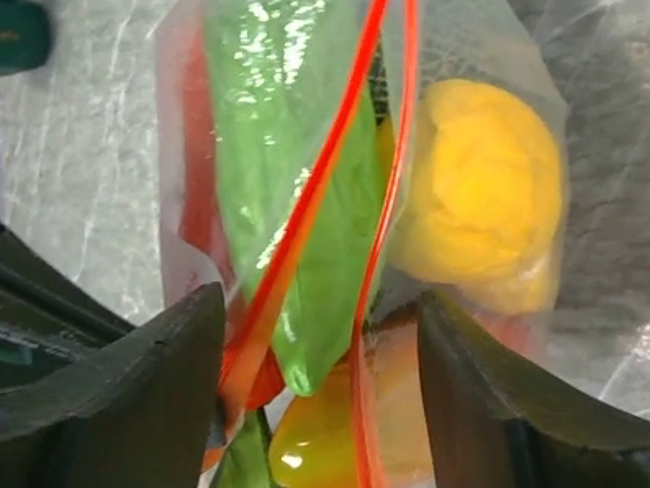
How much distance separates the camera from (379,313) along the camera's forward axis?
7.32 inches

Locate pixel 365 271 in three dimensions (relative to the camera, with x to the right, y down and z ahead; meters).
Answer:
(0.011, 0.007, 0.177)

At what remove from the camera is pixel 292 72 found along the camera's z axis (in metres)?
0.175

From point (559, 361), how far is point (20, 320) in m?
0.231

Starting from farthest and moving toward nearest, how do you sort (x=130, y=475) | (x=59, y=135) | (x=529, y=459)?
1. (x=59, y=135)
2. (x=130, y=475)
3. (x=529, y=459)

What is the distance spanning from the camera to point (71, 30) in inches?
21.63

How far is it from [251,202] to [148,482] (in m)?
0.090

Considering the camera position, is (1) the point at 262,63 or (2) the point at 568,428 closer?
(2) the point at 568,428

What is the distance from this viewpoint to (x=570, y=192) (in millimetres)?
278

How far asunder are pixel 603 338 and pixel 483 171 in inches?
5.20

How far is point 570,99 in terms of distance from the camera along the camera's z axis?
27.3 centimetres

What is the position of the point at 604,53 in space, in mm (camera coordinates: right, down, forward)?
(116, -79, 261)

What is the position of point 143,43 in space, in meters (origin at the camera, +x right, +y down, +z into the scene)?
(-0.136, -0.150, 0.479)

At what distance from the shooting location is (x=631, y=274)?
10.49 inches

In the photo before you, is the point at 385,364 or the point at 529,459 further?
the point at 385,364

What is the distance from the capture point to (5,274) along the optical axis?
15.7 centimetres

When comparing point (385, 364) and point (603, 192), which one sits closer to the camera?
point (385, 364)

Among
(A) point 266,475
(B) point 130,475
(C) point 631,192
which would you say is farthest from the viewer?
(C) point 631,192

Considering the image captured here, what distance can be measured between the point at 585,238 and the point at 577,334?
0.044 meters

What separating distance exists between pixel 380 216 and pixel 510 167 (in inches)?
1.78

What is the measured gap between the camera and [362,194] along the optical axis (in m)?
0.176

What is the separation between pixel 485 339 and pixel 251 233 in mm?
82

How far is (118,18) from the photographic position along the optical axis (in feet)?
1.633
